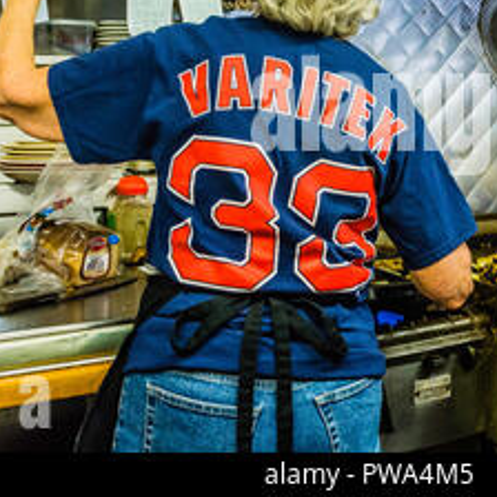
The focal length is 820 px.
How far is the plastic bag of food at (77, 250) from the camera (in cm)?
193.0
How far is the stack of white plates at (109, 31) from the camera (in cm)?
229.1
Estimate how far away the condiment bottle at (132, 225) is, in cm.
223.8
